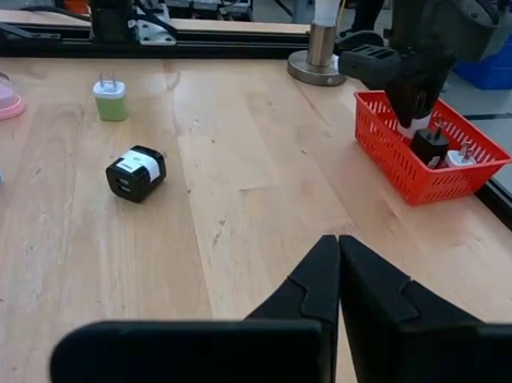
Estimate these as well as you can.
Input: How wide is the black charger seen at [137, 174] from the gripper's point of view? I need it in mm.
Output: ~50 mm
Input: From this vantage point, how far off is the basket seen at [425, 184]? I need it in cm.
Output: ~33 cm
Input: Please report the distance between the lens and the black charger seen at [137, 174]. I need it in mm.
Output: ~290 mm
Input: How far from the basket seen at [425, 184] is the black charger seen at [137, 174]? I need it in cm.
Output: ~26 cm
